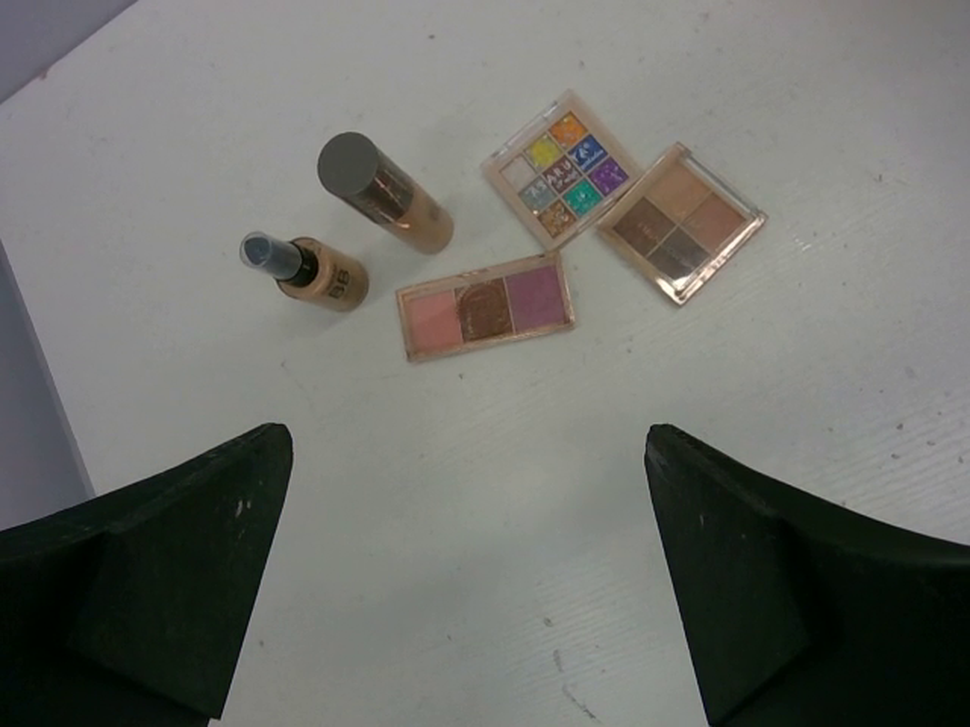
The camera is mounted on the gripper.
The many-coloured palette @ x=561, y=173 appears at a camera distance of 35.4 centimeters.
The estimated width of the many-coloured palette @ x=561, y=173 is 7.1 centimeters.
The width of the brown-toned palette @ x=678, y=226 is 6.8 centimeters.
The pink palette @ x=513, y=302 is approximately 4.5 centimeters in width.
Based on the photo, the length of the pink palette @ x=513, y=302 is estimated at 10.5 centimeters.
From the viewpoint of this photo, the pink palette @ x=513, y=302 is 35.5 centimeters away.
